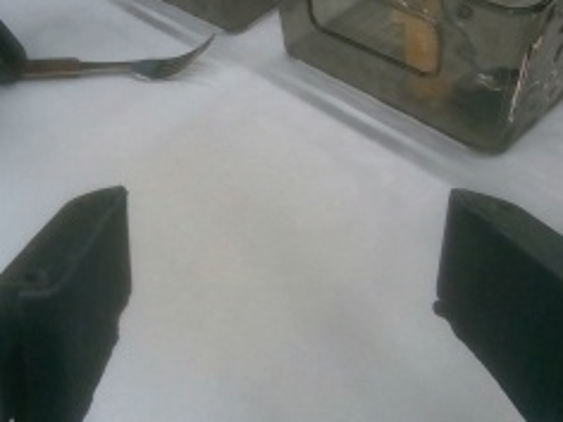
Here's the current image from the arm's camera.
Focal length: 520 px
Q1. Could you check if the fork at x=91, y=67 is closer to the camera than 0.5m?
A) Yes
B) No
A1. A

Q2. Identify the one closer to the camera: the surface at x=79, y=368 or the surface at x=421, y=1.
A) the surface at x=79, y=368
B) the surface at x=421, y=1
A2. A

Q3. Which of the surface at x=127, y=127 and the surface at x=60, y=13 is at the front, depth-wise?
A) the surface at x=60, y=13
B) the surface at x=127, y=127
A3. B

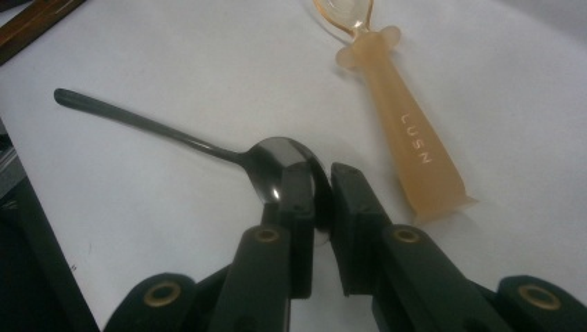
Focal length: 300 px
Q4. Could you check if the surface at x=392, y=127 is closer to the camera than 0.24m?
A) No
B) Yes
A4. B

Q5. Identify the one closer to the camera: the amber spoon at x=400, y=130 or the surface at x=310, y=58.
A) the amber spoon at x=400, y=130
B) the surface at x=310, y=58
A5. A

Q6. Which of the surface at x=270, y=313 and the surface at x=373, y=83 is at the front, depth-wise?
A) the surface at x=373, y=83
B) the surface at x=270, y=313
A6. B

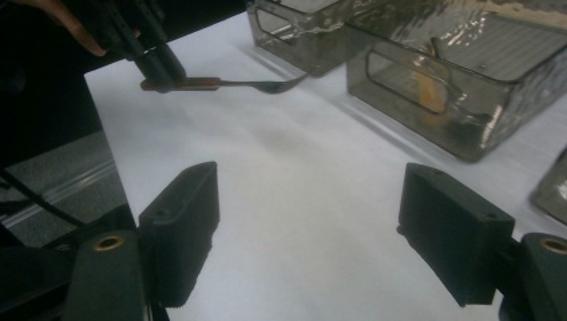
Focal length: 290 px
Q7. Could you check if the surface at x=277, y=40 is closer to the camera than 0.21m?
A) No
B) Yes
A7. A

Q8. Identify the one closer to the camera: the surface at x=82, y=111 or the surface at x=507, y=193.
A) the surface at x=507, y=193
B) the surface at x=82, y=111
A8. A

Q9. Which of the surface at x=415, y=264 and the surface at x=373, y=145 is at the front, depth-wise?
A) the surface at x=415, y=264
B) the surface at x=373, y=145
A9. A

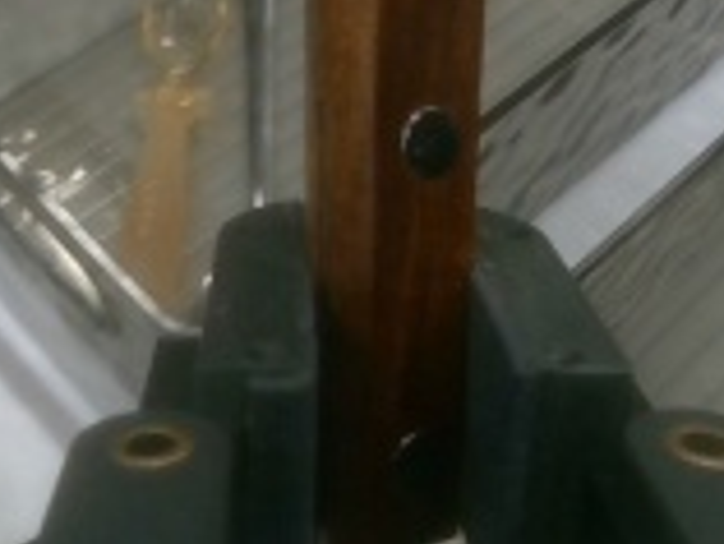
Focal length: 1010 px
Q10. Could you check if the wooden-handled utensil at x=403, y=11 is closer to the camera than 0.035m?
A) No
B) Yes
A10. A

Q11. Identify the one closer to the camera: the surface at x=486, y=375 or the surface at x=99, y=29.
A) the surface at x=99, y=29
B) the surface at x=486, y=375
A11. B

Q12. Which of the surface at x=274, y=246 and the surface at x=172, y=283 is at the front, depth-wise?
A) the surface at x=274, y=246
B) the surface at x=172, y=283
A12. A

